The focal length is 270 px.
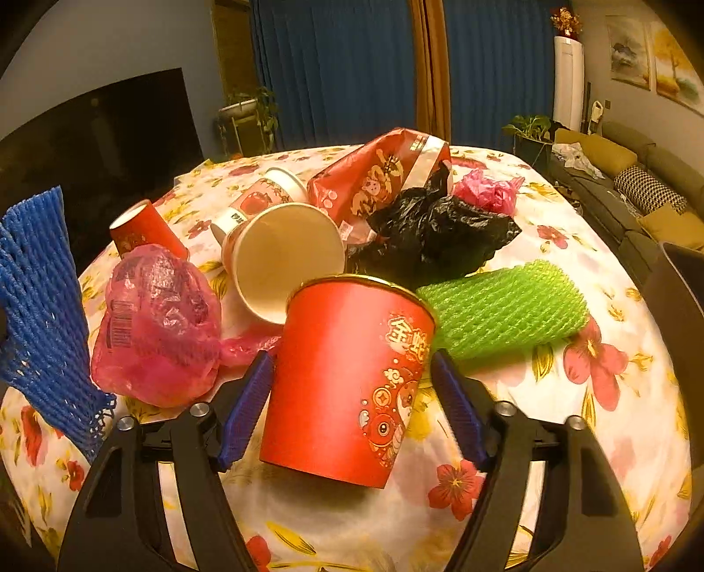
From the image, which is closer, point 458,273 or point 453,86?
point 458,273

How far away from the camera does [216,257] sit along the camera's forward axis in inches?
10.06

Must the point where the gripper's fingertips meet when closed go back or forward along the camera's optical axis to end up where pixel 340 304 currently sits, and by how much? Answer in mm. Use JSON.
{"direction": "back", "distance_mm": 23}

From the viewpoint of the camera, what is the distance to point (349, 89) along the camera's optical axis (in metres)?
2.25

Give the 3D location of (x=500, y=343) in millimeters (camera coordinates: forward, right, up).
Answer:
(127, 80, -29)

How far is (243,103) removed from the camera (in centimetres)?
147.3

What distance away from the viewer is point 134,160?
0.90 meters

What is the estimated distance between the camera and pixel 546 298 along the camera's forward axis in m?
0.14

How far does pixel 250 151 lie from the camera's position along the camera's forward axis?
1782 mm

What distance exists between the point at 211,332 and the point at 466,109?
3.06 metres

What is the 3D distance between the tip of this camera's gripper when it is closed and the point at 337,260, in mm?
69

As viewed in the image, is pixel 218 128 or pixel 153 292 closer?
pixel 153 292

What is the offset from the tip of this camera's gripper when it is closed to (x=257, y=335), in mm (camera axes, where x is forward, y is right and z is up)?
(27, -57, 8)

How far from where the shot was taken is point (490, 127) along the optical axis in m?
2.25

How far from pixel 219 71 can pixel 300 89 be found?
3.259 feet

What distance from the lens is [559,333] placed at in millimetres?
129

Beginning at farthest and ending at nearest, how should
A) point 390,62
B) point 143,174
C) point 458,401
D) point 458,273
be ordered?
point 390,62, point 143,174, point 458,273, point 458,401

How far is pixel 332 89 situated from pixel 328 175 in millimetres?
2858

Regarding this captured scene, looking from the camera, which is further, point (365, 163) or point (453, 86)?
point (453, 86)

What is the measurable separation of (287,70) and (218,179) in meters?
2.67

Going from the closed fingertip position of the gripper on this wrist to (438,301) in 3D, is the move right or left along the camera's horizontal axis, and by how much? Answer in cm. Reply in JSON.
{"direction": "right", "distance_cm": 4.6}

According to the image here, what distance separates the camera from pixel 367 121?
2478 mm

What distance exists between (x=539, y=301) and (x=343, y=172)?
170 millimetres

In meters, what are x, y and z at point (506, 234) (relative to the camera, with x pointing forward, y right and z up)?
(0.149, 0.098, 0.034)

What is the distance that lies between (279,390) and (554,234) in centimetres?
29.4

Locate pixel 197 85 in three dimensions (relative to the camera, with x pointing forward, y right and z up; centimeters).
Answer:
(131.7, -110.4, 146.1)

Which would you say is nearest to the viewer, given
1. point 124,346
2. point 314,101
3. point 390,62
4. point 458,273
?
point 124,346
